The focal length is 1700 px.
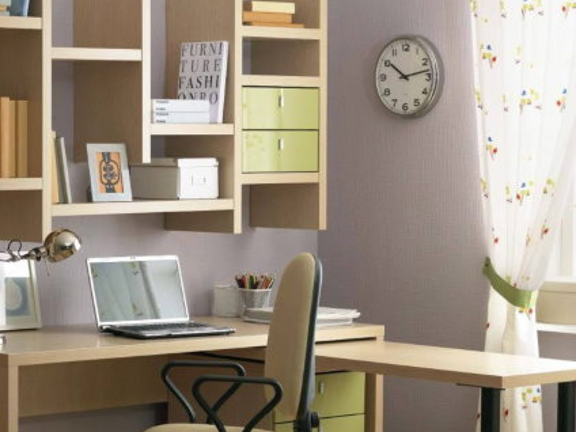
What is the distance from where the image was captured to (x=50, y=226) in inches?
207

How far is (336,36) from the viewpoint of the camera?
6.29 meters

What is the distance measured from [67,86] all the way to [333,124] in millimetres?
1199

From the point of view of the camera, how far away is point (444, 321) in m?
6.02

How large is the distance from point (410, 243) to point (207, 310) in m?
0.77

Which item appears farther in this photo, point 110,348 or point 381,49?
point 381,49

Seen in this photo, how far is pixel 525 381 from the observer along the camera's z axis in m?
4.76

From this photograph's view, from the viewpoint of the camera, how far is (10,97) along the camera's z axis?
17.0 feet

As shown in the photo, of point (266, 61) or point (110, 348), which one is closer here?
point (110, 348)

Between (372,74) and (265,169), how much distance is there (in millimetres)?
696

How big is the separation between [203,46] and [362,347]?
1116 mm

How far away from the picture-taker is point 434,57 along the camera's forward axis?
5.97 meters

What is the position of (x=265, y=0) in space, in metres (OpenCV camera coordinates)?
(-0.08, -0.76, 6.01)

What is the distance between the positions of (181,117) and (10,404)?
1.24 metres

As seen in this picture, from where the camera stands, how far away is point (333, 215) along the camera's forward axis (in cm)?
636

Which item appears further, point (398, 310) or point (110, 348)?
point (398, 310)

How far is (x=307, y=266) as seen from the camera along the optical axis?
4.57 meters

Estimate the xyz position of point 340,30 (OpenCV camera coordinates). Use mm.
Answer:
(191, -681, 6280)

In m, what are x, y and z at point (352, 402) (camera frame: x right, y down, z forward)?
(0.21, 0.62, 5.65)

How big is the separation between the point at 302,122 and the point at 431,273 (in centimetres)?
73

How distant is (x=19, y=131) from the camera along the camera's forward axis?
510cm
